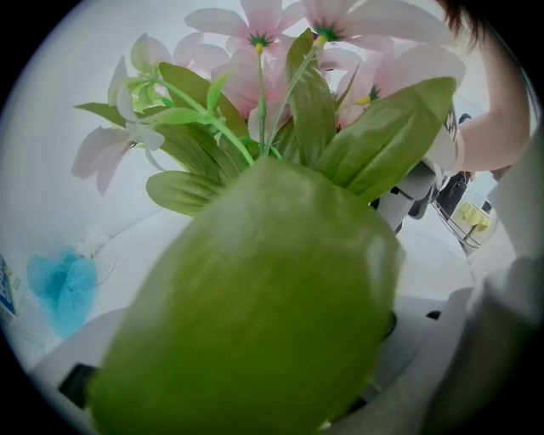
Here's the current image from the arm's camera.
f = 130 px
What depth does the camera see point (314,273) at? approx. 6.2 cm
